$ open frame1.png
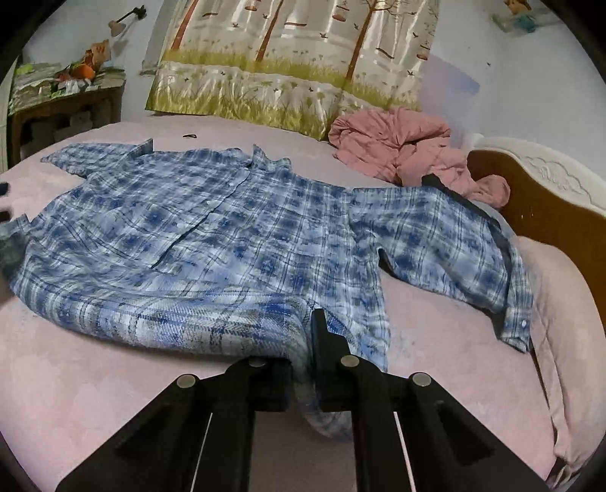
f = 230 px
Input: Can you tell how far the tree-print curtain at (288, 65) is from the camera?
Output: 87.7 centimeters
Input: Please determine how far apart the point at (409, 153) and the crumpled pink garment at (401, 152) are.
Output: 3.5 centimeters
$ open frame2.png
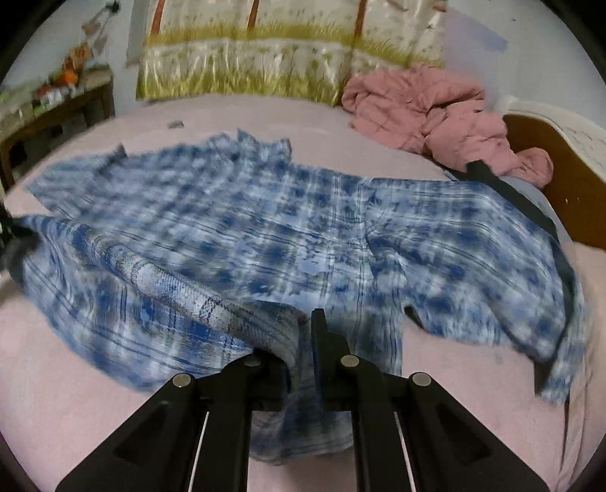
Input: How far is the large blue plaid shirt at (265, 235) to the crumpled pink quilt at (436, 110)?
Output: 70.0 centimeters
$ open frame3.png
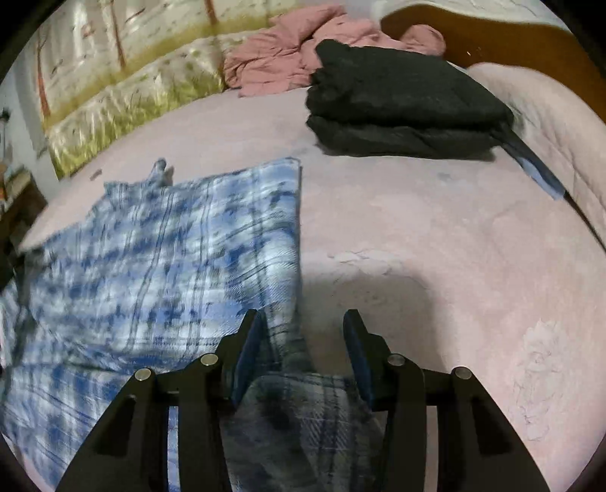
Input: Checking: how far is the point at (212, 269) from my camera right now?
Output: 16.2 centimeters
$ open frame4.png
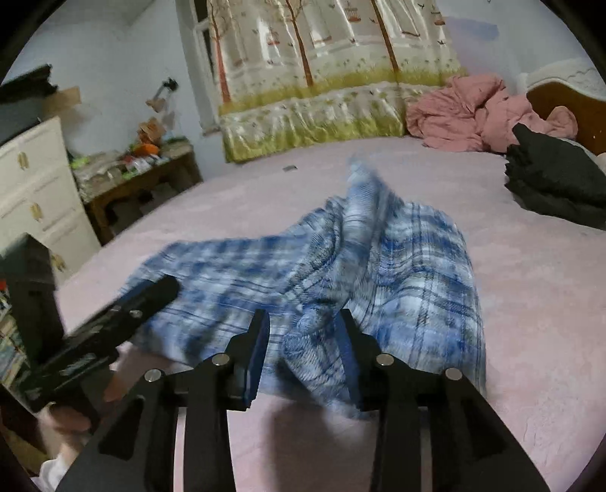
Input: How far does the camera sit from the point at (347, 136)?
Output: 115.3 centimeters
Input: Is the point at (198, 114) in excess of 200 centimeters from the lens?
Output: no
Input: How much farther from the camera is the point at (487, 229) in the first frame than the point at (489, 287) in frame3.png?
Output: 20.5 centimeters
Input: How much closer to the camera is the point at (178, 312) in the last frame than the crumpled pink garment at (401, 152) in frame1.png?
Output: 59.8 centimeters
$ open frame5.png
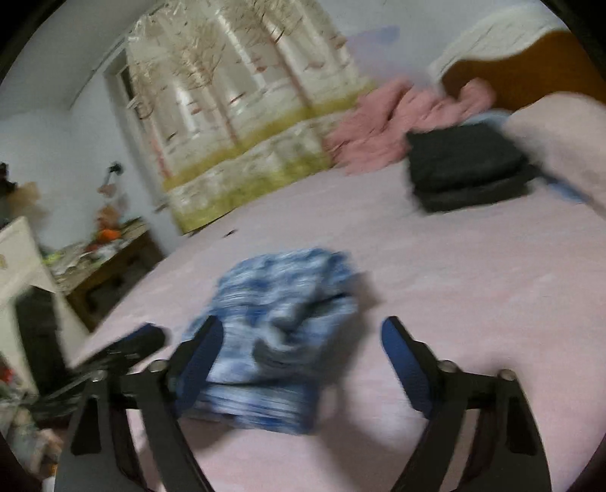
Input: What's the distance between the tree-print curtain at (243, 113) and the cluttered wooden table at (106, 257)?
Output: 130.4 centimeters
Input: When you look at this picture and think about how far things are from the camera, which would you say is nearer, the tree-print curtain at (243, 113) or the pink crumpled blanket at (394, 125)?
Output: the pink crumpled blanket
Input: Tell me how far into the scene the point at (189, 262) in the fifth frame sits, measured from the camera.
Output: 84.6 centimeters
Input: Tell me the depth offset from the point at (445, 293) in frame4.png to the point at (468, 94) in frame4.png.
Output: 46.4 centimeters
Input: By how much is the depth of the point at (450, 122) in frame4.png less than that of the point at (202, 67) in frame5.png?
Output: 32.6 centimeters
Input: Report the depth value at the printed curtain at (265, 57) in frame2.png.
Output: 75.5 centimeters
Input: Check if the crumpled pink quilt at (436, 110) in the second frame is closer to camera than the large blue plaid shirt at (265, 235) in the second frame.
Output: no
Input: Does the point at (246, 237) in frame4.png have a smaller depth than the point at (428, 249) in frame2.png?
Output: no
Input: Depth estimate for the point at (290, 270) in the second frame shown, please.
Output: 24.7 centimeters
